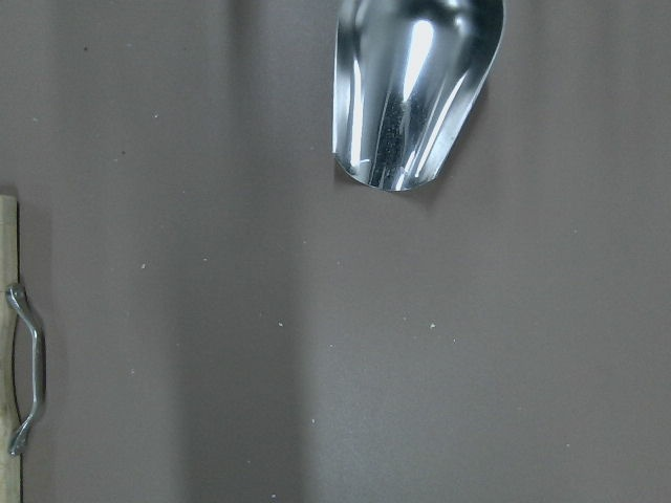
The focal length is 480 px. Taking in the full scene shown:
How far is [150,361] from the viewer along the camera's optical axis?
34.0 cm

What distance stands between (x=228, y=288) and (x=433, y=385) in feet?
0.514

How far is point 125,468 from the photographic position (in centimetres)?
34.3

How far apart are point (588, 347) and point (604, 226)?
0.270ft

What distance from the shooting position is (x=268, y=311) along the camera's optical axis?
0.336 metres

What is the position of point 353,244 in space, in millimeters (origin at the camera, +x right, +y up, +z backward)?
(12, 4, -332)

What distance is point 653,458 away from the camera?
32.9cm

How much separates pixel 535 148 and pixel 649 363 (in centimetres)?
16.5

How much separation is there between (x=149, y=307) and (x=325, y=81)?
0.198 m

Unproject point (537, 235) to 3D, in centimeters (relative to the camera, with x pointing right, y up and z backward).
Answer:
(13.5, 1.0, -32.8)

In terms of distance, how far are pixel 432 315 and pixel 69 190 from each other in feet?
0.875

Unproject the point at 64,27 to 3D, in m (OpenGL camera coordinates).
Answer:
(-0.189, 0.154, -0.335)

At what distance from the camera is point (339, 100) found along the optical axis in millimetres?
306

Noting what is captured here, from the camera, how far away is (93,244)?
1.111 ft

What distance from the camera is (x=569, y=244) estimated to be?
12.87 inches

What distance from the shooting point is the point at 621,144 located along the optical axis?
0.324 metres

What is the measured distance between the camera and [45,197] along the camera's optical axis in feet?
1.112

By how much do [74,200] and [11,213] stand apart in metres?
0.042
